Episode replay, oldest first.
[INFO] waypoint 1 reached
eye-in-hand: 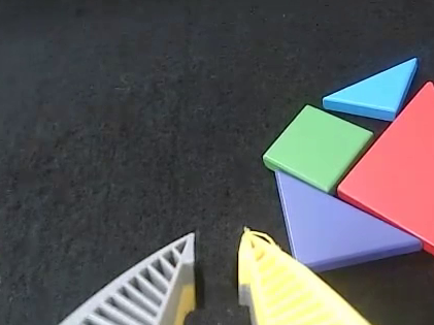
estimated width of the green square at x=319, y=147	33 mm.
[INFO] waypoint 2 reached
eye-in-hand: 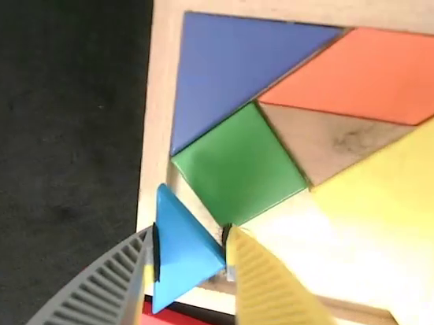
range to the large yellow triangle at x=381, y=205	123 mm.
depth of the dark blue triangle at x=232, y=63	119 mm.
